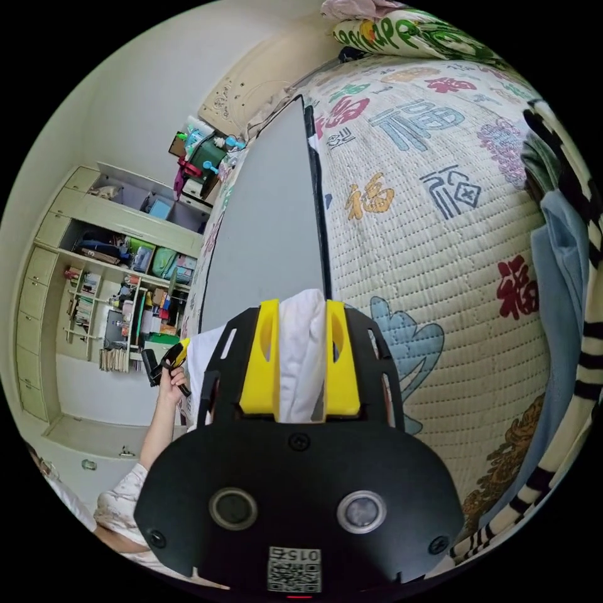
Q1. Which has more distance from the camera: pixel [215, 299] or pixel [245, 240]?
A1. That's pixel [215, 299].

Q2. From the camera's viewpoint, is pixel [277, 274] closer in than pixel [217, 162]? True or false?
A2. True

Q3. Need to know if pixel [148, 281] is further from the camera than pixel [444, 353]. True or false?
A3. True

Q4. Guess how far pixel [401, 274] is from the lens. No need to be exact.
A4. Approximately 9 inches.

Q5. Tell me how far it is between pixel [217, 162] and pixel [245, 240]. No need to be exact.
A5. Roughly 105 inches in a straight line.

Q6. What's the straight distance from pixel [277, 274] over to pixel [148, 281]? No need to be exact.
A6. The distance is about 146 inches.

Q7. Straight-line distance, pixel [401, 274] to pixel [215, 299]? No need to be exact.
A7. That's roughly 24 inches.

